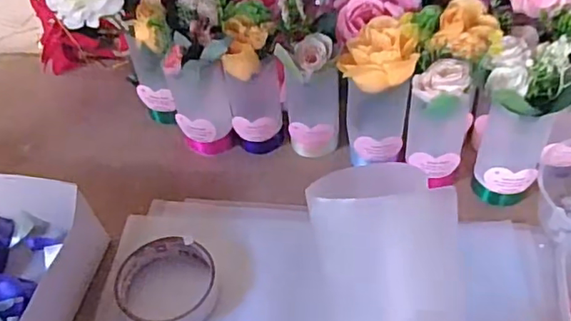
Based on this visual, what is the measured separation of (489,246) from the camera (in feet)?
1.558

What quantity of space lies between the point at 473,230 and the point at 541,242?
0.189 ft

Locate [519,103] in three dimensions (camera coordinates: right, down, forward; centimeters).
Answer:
(18.4, -4.5, 42.2)

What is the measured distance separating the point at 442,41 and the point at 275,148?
0.207 metres

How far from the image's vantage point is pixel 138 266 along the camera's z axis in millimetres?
466

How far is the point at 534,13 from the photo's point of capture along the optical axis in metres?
0.476

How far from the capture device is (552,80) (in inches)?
16.97

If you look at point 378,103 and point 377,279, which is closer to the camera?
point 377,279

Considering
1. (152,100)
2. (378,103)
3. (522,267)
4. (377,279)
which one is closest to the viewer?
(377,279)

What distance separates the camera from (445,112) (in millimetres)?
466

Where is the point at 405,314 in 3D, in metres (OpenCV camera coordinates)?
(0.051, 0.065, 0.228)

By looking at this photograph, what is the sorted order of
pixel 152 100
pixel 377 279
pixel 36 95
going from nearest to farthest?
pixel 377 279
pixel 152 100
pixel 36 95

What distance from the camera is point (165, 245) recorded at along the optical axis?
485mm

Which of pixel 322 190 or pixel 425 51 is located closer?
pixel 322 190

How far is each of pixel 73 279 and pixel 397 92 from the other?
0.318 metres

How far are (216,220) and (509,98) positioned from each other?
0.917 feet

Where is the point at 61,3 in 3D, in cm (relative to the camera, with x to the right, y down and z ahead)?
(-20.4, -14.3, 50.8)

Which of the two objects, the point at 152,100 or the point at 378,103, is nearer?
the point at 378,103

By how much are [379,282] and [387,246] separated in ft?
0.056

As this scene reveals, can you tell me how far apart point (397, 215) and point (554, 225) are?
31.7 cm

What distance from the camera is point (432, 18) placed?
480mm

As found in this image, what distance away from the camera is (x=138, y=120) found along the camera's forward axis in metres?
0.633

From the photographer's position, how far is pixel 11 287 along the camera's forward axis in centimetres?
46.1
